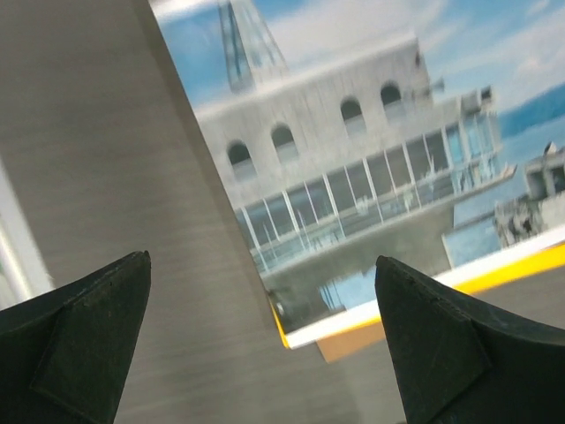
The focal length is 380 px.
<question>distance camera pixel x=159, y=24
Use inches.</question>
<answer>About 10 inches.</answer>
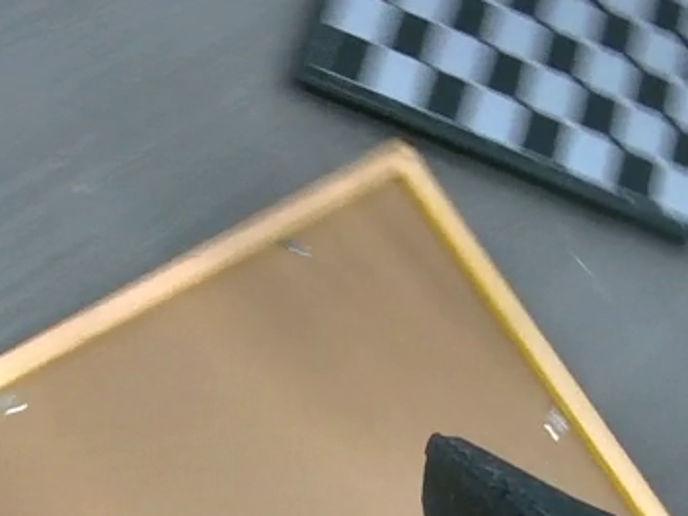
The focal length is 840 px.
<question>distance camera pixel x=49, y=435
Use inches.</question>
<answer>About 18 inches.</answer>
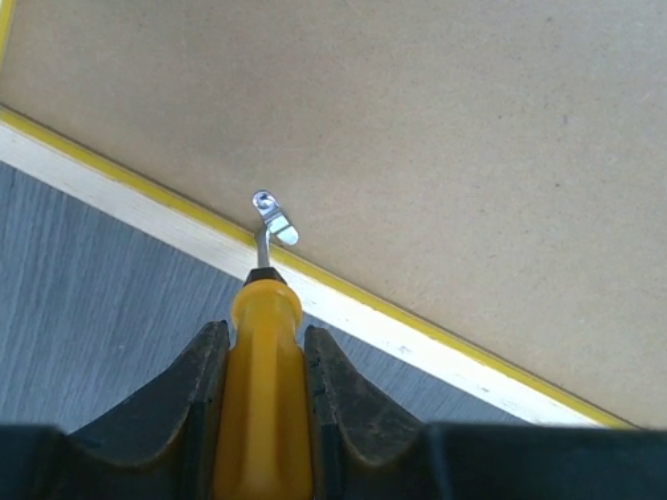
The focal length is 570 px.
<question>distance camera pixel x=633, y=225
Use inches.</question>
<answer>About 8 inches.</answer>
